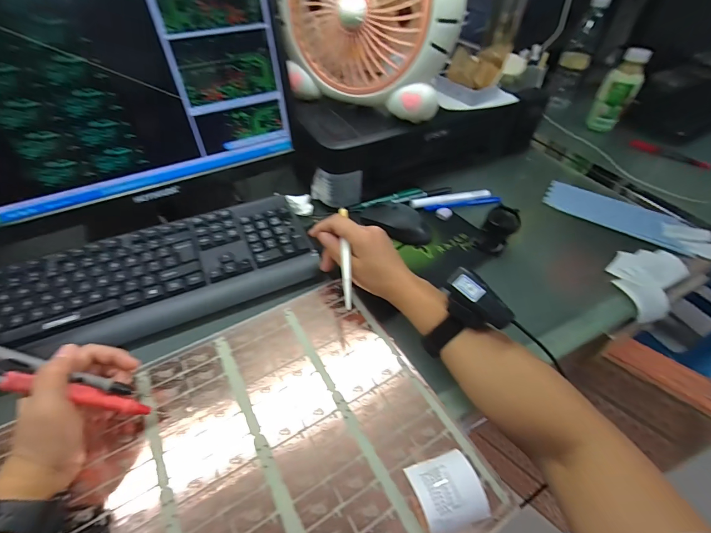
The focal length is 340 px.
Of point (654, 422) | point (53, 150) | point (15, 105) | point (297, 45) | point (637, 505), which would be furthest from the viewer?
point (654, 422)

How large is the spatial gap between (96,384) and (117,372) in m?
0.03

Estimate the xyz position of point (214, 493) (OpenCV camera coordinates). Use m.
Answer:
(-0.123, 0.198, 0.285)

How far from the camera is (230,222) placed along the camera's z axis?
0.47m

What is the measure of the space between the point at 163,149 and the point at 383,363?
0.90 m

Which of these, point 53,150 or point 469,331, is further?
point 53,150

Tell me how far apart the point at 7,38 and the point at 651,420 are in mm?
1133

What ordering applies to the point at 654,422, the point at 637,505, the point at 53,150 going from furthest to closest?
1. the point at 654,422
2. the point at 53,150
3. the point at 637,505

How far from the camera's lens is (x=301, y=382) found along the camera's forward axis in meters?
0.36

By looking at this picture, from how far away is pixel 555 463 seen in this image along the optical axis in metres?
0.29

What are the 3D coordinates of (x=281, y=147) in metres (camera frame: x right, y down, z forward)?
(-0.115, -0.184, 0.521)

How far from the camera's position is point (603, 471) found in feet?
0.90

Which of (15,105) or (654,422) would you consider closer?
(15,105)

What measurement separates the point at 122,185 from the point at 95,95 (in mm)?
106

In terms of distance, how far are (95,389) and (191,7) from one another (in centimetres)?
42.0

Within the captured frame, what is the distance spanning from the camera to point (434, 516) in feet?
0.89

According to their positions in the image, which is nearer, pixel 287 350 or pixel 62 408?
pixel 62 408

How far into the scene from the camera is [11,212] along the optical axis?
39.1 centimetres

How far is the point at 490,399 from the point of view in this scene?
330mm

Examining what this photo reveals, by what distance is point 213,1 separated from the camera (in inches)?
15.55

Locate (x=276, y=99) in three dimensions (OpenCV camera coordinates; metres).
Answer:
(-0.113, -0.238, 0.481)

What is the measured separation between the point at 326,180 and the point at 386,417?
1.145 feet

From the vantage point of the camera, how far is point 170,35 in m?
0.39
